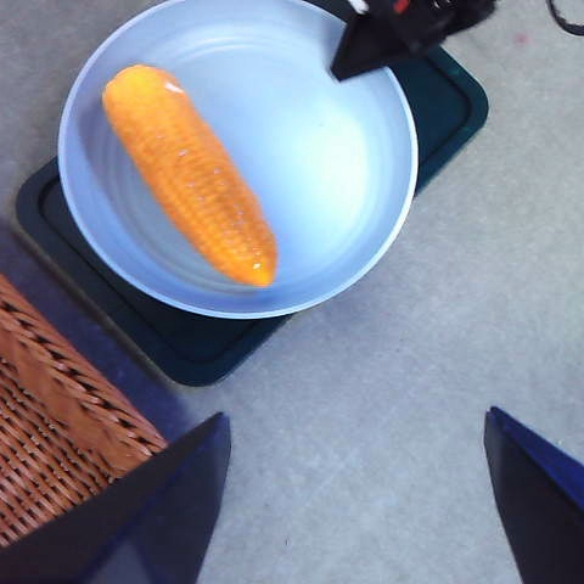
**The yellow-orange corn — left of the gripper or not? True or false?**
True.

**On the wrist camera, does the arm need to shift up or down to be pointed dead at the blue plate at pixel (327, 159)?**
up

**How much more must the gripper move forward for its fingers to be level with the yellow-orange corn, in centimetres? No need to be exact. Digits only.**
19

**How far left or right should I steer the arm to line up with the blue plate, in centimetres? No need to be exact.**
left: 2

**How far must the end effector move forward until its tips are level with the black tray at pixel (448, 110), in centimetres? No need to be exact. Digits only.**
29

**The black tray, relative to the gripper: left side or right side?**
right

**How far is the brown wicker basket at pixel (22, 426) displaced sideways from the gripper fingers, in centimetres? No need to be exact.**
left: 18

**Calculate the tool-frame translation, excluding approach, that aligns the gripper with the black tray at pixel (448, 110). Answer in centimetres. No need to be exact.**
right: 6; up: 6

